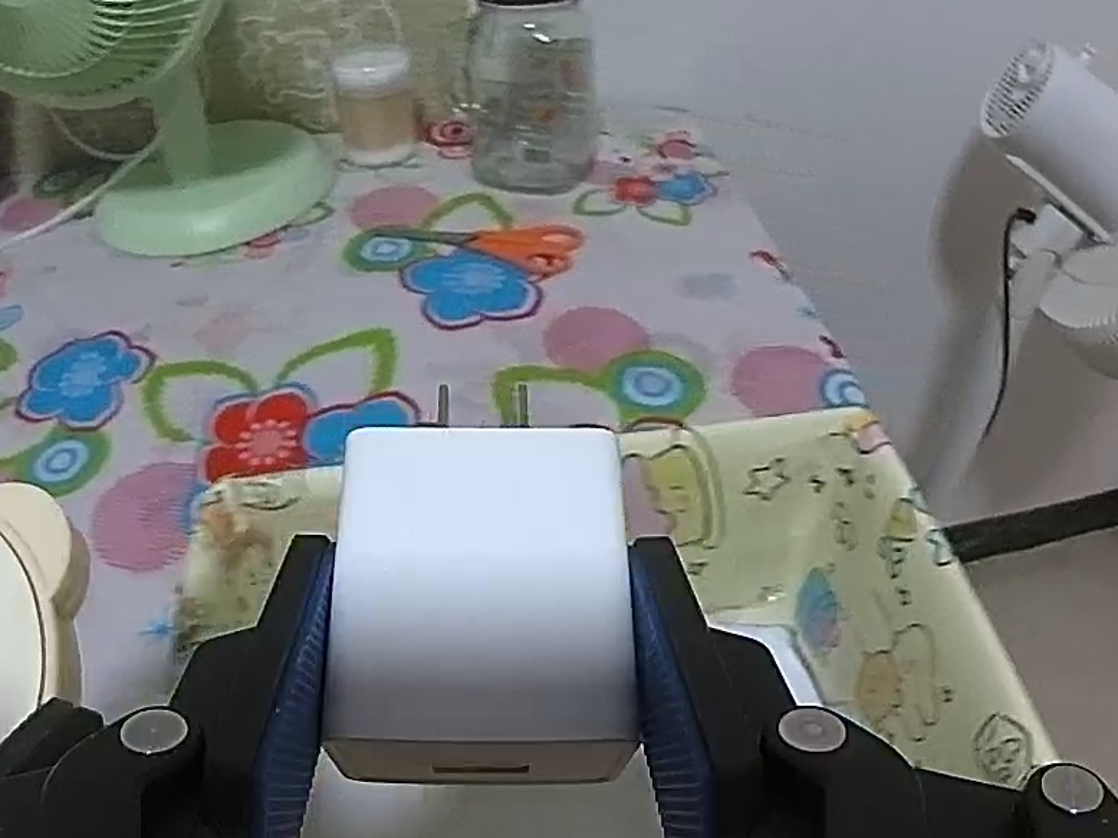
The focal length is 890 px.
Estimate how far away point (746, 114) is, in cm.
69.6
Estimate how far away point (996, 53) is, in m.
0.665
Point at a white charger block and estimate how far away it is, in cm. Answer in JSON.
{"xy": [483, 558], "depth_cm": 11.0}
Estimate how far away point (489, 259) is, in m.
0.508
